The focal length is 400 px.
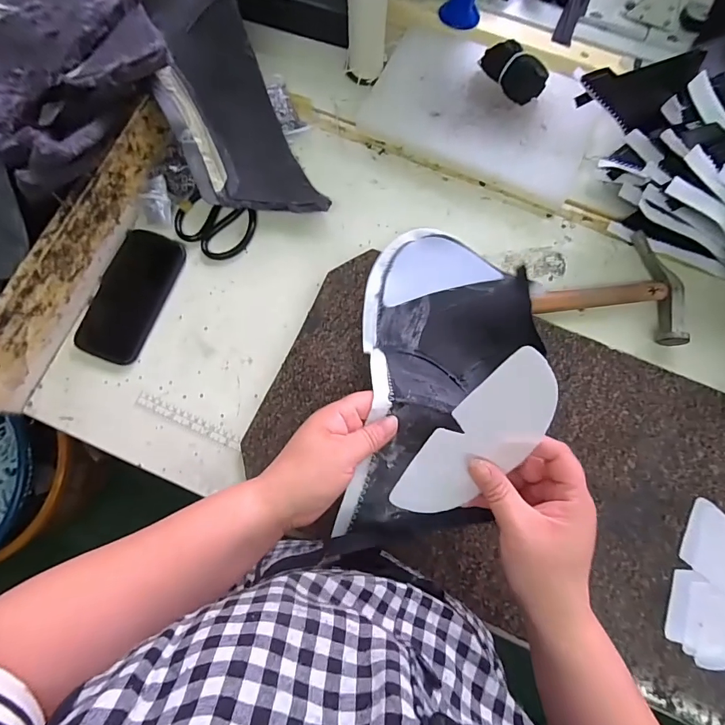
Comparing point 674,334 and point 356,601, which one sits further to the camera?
point 674,334

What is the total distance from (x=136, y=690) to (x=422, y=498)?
0.196 metres

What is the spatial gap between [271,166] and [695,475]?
633mm

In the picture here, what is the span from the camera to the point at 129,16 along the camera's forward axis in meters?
0.525

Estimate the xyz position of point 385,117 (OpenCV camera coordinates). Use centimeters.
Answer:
(3.2, -33.6, 55.4)

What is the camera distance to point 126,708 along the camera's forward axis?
0.522 ft

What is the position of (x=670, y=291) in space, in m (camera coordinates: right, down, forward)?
(0.374, -0.086, 0.490)

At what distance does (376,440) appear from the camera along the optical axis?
316mm

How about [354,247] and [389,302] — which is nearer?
[389,302]

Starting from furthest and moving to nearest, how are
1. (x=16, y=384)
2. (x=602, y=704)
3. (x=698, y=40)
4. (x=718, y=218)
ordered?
(x=698, y=40)
(x=16, y=384)
(x=718, y=218)
(x=602, y=704)

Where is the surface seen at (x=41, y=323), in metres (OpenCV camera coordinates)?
(-0.376, -0.046, 0.473)

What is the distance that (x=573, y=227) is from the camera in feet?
1.759

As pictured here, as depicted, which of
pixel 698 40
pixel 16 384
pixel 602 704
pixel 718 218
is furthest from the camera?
pixel 698 40

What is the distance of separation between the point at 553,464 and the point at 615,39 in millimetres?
665

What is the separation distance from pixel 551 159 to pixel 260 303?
426 mm

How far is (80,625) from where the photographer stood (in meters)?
0.247

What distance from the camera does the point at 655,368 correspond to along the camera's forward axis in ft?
1.568

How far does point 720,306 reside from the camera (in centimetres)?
50.1

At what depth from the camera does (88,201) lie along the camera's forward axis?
46.8cm

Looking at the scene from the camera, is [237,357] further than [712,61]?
No

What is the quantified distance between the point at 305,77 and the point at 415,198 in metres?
0.252

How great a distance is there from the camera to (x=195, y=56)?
1.633 feet

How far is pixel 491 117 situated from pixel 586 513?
1.680ft
